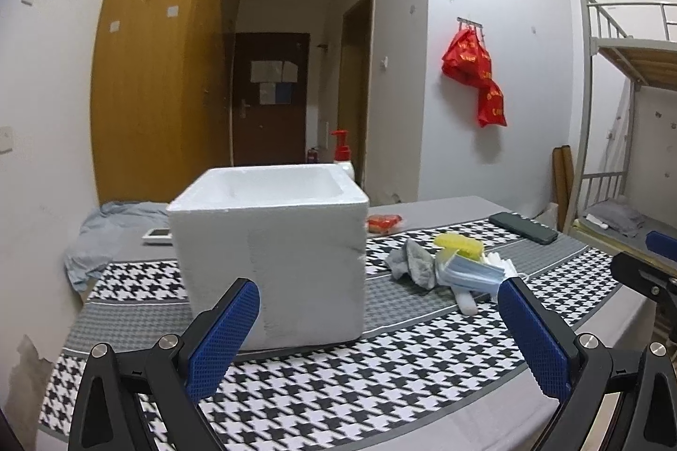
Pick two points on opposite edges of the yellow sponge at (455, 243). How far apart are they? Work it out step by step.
Physical size ≈ 7.3 cm
Opposite edges: (435, 237), (483, 252)
Size in the image = sqrt((483 - 435)^2 + (252 - 237)^2) = 50 px
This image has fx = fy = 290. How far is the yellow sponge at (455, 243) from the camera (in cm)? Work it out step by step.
Depth = focal length * physical size / size in the image = 290 * 7.3 / 50 = 42.3 cm
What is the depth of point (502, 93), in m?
1.608
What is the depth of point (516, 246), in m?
0.521
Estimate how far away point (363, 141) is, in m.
2.559
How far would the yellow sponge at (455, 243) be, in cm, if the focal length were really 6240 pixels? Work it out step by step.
Depth = focal length * physical size / size in the image = 6240 * 7.3 / 50 = 911.0 cm
